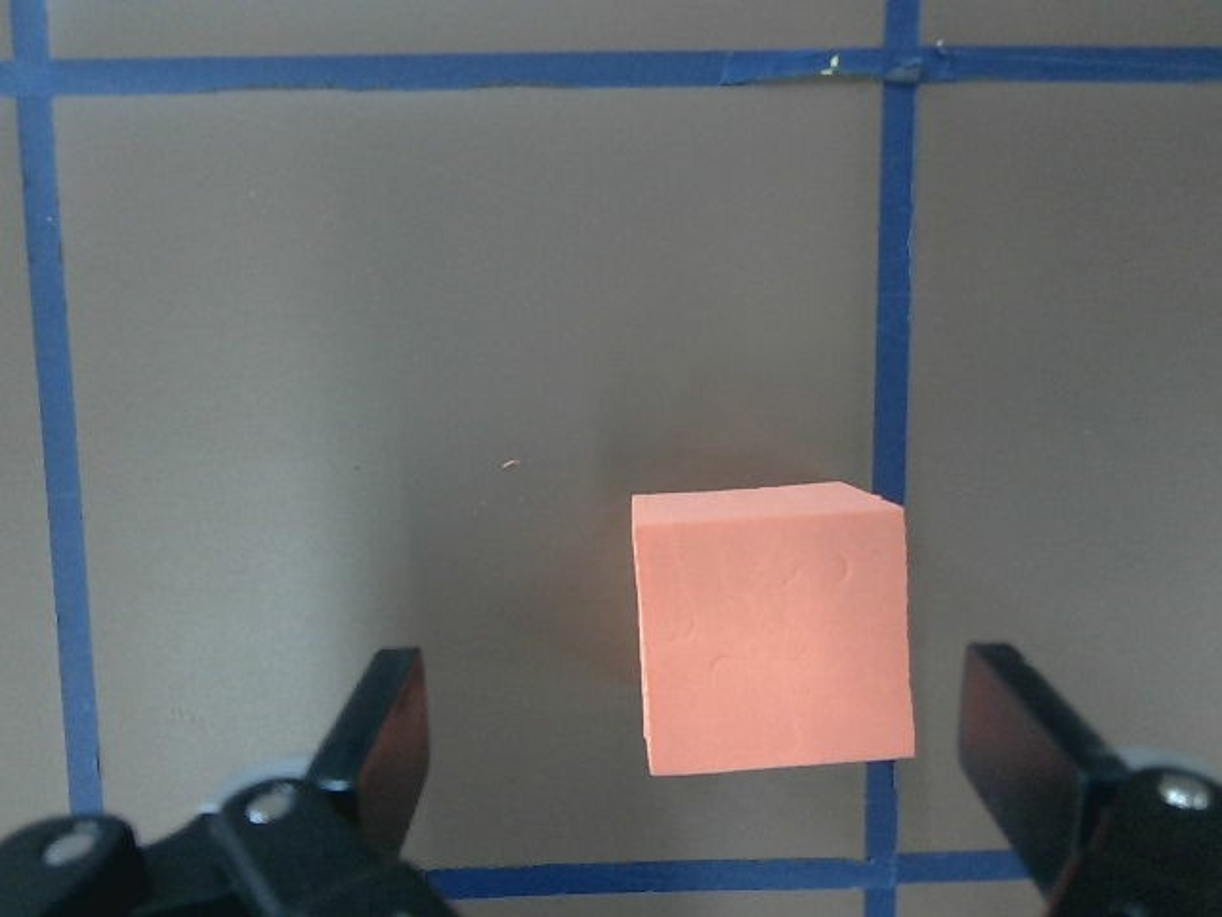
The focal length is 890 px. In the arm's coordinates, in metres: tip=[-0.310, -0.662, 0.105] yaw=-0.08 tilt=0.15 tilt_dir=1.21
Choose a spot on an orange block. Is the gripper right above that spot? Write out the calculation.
Orange block: at (770, 587)
Where the gripper would land: (673, 613)
Error right in the picture ≈ 0.022 m
Error up in the picture ≈ 0.006 m
Picture right, in the arm's axes = (cos(yaw), sin(yaw)) = (cos(-0.08), sin(-0.08)) = (0.997, -0.080)
Picture up, in the arm's axes = (-sin(yaw), cos(yaw)) = (0.080, 0.997)
Move = error right × picture right + error up × picture up = 0.022 × (0.997, -0.080) + 0.006 × (0.080, 0.997) = (0.022, 0.004) m
New position = tip + move = (-0.310, -0.662) + (0.022, 0.004) = (-0.288, -0.658) m
Distance to move = √(0.022² + 0.004²) = 0.022 m
Lined up (within 0.02 m)? 0.022 ≥ 0.02, so no
